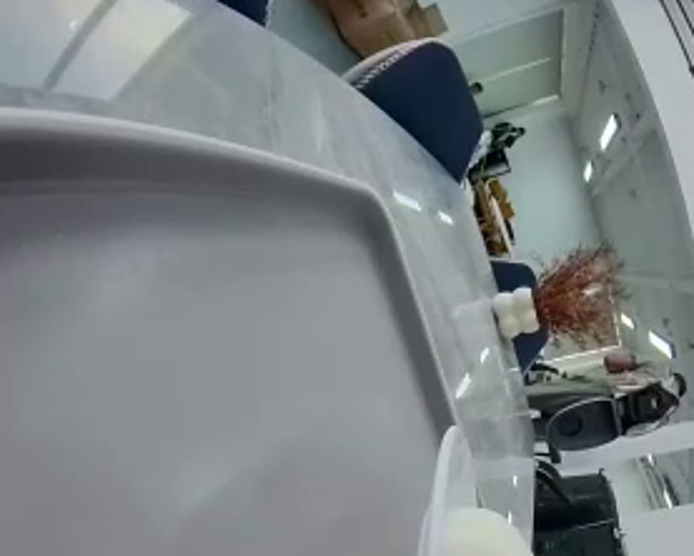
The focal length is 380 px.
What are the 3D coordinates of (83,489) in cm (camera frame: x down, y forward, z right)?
(4.6, 7.7, -6.7)

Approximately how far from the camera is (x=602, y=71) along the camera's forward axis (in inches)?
163.96

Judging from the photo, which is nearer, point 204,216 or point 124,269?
point 124,269

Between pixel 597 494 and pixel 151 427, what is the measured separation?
3.802 metres

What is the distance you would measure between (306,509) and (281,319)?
0.078 m

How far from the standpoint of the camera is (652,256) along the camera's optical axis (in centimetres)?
406.0

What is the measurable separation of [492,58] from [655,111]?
305.0 cm

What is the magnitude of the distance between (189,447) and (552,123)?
814.5 cm

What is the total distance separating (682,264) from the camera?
3114 mm

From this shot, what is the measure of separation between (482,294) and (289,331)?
1.813ft

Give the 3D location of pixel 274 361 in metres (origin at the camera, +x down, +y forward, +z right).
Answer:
(0.032, 0.148, -0.029)

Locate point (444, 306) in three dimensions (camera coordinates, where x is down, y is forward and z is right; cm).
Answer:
(2.9, 41.4, 10.7)

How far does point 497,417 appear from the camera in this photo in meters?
0.490

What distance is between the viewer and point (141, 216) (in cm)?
12.2

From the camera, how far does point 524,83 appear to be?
623.9cm

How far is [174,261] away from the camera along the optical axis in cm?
12.8

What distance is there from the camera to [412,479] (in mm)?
191

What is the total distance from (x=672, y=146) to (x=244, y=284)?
4.253 meters

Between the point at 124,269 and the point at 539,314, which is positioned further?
the point at 539,314

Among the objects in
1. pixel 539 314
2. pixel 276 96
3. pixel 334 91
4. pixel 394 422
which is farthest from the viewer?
pixel 539 314

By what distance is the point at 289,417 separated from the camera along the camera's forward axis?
5.62 inches

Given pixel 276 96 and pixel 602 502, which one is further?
pixel 602 502

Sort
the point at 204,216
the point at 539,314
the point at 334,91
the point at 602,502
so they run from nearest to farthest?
the point at 204,216
the point at 334,91
the point at 539,314
the point at 602,502
